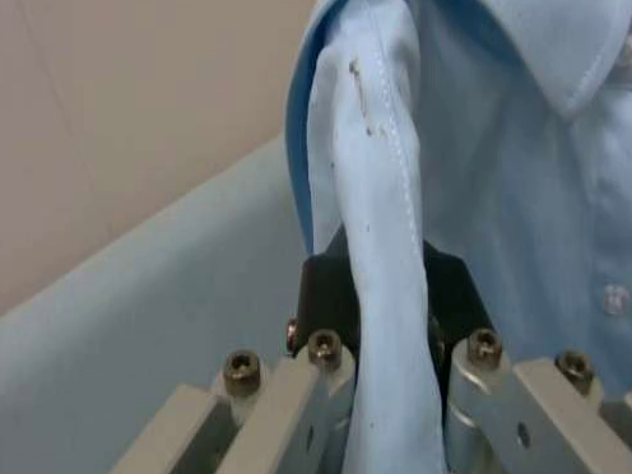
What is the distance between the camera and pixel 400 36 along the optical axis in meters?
0.127

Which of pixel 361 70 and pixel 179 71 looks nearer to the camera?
pixel 361 70

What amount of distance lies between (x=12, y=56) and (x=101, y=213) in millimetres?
178

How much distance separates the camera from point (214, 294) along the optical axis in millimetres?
589

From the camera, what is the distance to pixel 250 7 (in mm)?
715

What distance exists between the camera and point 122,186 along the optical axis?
632 mm

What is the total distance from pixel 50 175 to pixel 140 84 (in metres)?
0.155

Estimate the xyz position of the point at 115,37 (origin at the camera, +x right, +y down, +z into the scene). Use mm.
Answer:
(-279, -208, 592)

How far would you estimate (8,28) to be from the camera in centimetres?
52.1

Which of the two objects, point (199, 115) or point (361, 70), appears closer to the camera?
point (361, 70)

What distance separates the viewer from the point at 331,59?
133mm

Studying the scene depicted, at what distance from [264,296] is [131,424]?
0.222 metres

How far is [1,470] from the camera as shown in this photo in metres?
0.464

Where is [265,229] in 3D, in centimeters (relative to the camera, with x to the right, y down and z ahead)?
(-7.6, -0.7, 63.3)

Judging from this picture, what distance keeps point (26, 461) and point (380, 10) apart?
0.548 meters

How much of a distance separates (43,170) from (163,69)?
0.642ft

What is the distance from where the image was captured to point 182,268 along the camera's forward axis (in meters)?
0.558

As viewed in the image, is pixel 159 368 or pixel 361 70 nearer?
pixel 361 70

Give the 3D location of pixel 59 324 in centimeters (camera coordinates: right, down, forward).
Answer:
(-30.7, 7.9, 50.3)

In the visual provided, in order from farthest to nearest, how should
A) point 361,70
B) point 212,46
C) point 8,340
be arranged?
point 212,46
point 8,340
point 361,70

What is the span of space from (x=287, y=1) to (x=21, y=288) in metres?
0.544

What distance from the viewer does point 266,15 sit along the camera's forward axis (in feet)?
2.429

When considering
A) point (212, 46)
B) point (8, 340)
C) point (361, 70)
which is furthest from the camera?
point (212, 46)
